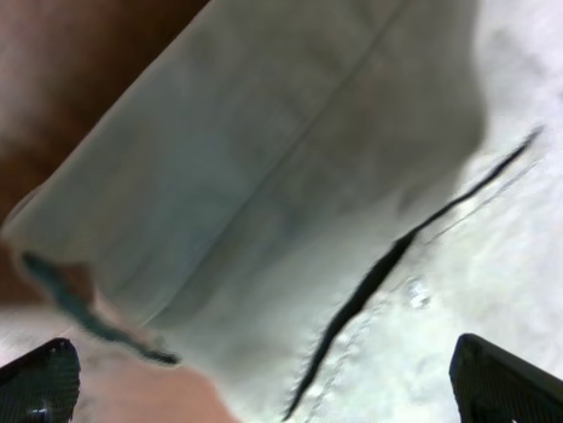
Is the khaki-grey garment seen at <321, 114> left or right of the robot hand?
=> right
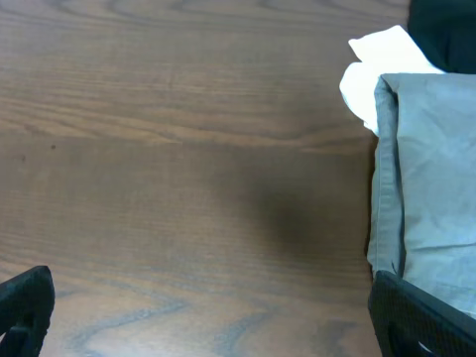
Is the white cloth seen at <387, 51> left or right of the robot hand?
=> right
